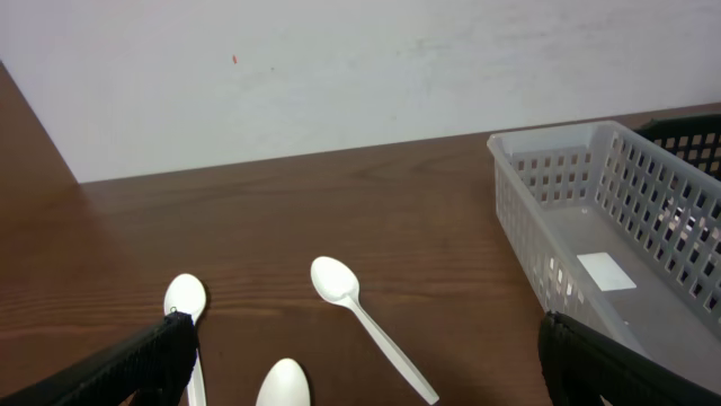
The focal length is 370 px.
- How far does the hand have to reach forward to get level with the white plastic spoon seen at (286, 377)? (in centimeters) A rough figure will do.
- The white plastic spoon seen at (286, 377) lies ahead of the gripper tips, along the gripper axis, by 11 centimeters.
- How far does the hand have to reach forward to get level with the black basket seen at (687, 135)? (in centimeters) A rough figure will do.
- The black basket seen at (687, 135) lies ahead of the gripper tips, along the gripper axis, by 27 centimeters.
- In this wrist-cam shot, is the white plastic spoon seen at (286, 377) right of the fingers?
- nope
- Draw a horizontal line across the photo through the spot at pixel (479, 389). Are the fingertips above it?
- Yep.
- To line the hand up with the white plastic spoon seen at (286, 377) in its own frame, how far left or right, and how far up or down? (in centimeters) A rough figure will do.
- In the gripper's frame, pointing the fingers straight at the white plastic spoon seen at (286, 377) calls for a shift of 5 centimeters left and 15 centimeters down.
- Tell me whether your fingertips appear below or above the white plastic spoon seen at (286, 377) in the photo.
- In the photo, the fingertips are above the white plastic spoon seen at (286, 377).
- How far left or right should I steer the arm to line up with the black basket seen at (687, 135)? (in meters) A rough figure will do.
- The TCP must translate sideways to align with the black basket seen at (687, 135), by 0.31 meters right.
